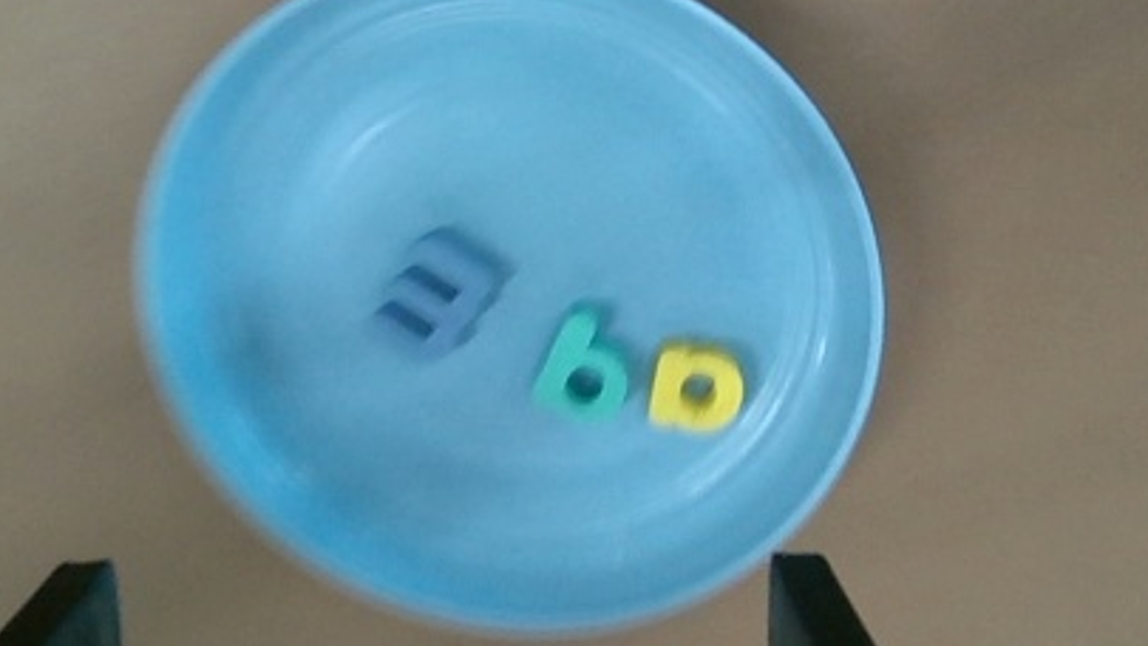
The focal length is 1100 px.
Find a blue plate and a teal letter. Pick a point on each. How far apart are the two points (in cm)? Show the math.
Blue plate: at (514, 270), depth ~ 30.7 cm
Teal letter: at (582, 378), depth ~ 31.3 cm
Offset across the image ~ 3.7 cm
Depth offset = 31.3 - 30.7 = 0.6 cm
Distance = sqrt(offset across the image**2 + depth offset**2) = sqrt(3.7**2 + 0.6**2) = 3.7 cm
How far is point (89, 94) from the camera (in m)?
0.31
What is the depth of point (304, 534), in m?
0.32
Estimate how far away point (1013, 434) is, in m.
0.30
